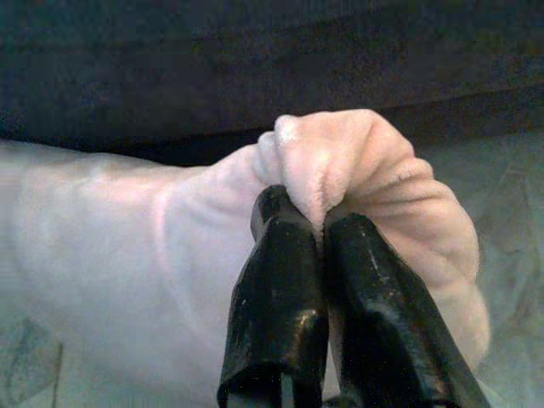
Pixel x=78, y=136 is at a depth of 27.8cm.
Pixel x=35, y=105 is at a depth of 24.8cm.
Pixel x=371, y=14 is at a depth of 21.4cm.
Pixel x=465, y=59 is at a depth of 25.2cm.
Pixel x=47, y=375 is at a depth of 49.5cm.
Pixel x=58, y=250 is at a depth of 21.1cm.
